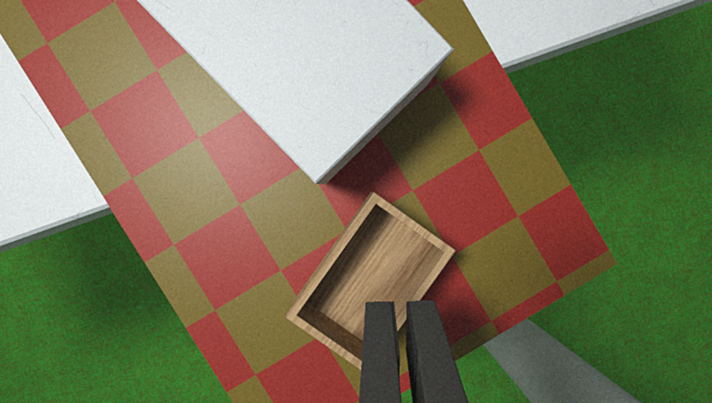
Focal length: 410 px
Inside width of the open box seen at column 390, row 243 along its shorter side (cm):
3.9
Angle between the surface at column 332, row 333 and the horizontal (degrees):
90
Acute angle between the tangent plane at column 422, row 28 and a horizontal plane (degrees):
0
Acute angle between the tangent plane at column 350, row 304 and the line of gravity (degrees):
90
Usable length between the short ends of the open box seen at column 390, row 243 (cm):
6.3
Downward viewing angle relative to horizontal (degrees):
88
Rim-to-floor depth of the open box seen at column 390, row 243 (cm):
2.7
